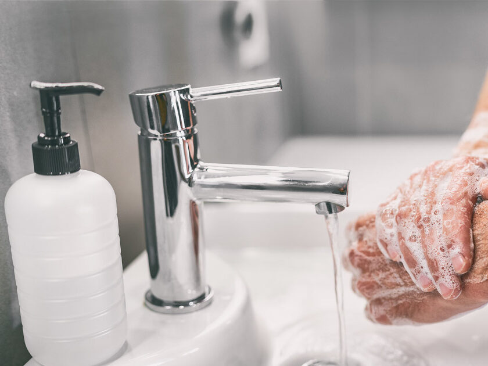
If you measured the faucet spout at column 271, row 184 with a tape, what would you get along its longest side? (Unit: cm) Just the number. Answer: 11.1
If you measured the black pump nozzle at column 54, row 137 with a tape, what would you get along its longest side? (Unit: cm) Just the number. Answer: 5.8
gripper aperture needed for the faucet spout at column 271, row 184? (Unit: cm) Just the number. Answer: 2.5
